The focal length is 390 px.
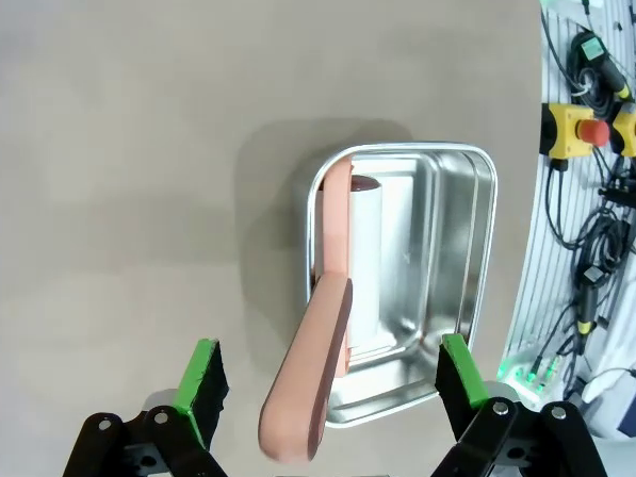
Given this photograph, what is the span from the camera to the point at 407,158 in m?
0.258

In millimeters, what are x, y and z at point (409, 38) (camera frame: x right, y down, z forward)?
(62, -136, 235)

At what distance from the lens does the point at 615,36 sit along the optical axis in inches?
20.05

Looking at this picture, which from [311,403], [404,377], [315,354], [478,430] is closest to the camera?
[478,430]

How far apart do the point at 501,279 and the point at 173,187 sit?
0.295 metres

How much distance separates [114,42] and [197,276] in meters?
0.150

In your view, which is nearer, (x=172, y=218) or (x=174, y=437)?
(x=174, y=437)

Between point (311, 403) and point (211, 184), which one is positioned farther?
point (211, 184)

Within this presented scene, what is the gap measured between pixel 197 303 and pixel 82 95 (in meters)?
0.147

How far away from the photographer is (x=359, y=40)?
0.224 meters

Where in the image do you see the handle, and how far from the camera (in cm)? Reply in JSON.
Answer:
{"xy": [310, 392], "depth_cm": 12.0}

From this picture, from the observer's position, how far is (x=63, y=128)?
0.179 metres

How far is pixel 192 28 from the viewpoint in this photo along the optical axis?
7.42 inches

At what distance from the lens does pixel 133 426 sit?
0.090 m

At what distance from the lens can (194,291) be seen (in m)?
0.236

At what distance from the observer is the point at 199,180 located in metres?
0.217

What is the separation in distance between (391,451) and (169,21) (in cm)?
42.5

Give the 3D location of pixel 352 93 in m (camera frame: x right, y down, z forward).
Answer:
(0.021, -0.092, 0.233)
